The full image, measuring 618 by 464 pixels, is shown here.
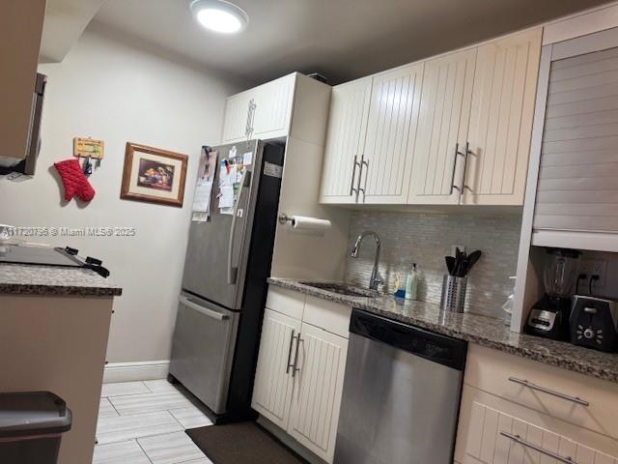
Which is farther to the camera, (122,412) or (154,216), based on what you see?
(154,216)

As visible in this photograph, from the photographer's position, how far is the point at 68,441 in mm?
1350

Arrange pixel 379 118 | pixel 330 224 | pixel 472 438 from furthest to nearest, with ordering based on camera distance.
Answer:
pixel 330 224 → pixel 379 118 → pixel 472 438

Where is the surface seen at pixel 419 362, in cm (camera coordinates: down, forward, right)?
(53, 172, 45)

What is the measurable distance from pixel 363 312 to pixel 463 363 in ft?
1.77

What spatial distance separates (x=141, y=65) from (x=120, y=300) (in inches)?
67.2

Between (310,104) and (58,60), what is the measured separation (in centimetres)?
161

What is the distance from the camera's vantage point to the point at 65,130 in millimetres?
2799

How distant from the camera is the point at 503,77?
6.32 ft

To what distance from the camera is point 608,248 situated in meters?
1.51

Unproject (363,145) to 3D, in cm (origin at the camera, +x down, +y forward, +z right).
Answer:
(-53, 258, 33)

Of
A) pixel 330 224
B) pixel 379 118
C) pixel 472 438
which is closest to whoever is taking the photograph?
pixel 472 438

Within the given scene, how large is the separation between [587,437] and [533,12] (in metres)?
1.92

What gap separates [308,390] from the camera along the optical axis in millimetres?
2285

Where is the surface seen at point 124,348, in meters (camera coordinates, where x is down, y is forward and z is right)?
(0.85, 3.07, -1.34)

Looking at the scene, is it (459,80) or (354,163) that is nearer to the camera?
(459,80)

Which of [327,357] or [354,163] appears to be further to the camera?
[354,163]

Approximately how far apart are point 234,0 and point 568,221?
1.97 m

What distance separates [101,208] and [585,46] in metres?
2.90

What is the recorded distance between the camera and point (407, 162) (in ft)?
7.55

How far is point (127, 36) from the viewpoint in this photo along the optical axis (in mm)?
2980

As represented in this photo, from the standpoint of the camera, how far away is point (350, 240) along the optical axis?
3105mm

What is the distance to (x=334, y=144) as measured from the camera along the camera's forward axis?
2.79 metres
